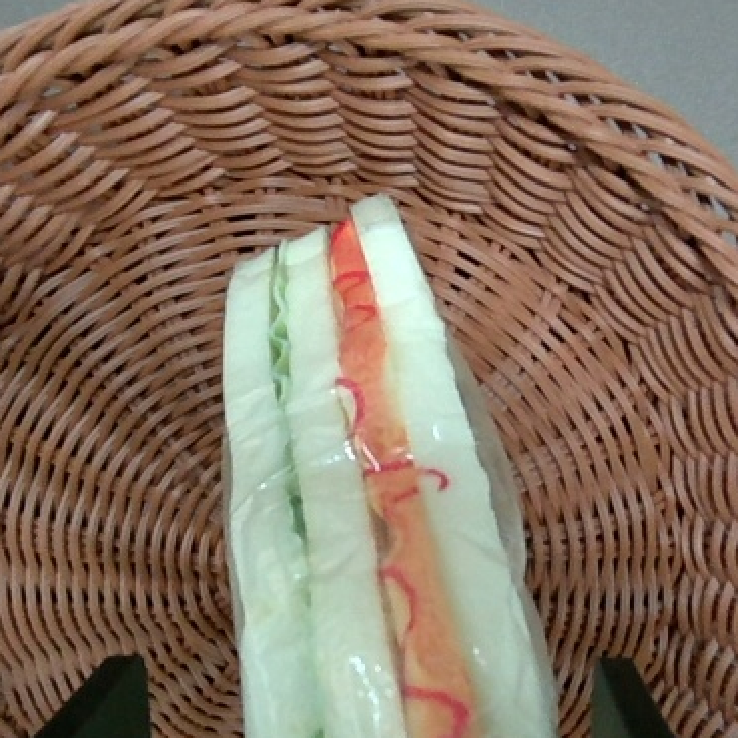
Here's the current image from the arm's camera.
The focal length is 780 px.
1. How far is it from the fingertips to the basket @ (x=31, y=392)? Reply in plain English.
Measured from the fingertips, the basket @ (x=31, y=392) is 13.5 cm away.
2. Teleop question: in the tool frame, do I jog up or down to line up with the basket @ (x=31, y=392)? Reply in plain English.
For pointing at the basket @ (x=31, y=392), the required vertical shift in the tool frame is up.
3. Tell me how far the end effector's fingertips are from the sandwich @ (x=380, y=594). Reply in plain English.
Distance from the fingertips to the sandwich @ (x=380, y=594): 4.0 cm.
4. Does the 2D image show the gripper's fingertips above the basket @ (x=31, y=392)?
No.
